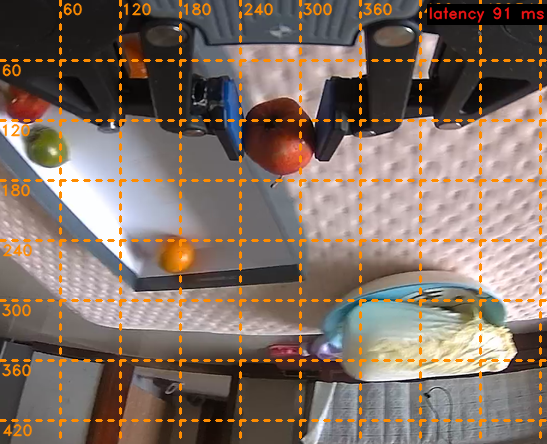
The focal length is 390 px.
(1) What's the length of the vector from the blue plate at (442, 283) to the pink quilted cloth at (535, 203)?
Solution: 111 millimetres
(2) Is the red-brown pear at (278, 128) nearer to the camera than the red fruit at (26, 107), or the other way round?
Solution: The red-brown pear
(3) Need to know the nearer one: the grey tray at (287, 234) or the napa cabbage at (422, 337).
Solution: The grey tray
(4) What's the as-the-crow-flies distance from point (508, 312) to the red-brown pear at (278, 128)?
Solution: 411 millimetres
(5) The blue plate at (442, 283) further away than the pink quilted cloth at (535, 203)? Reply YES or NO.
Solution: YES
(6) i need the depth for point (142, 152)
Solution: 264 millimetres
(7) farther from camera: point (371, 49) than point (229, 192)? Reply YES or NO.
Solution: NO
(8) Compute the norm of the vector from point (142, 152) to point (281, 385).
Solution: 2011 millimetres
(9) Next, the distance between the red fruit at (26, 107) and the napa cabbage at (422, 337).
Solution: 382 millimetres
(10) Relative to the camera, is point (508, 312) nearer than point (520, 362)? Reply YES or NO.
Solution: YES
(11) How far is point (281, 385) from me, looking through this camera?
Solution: 2023 millimetres
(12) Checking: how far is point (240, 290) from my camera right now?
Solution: 420 millimetres
